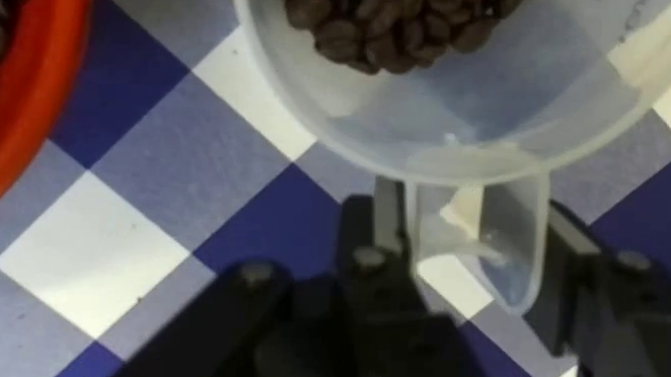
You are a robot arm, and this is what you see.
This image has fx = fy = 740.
The range offset of the spot at pixel (409, 48) beyond the spot at pixel (77, 44) is 2.4 centimetres.
The distance between the lens and the spot at pixel (275, 236) is 23.3 centimetres.
Seen from the camera, of the spot at pixel (548, 248) and the spot at pixel (274, 148) the further one is the spot at pixel (274, 148).
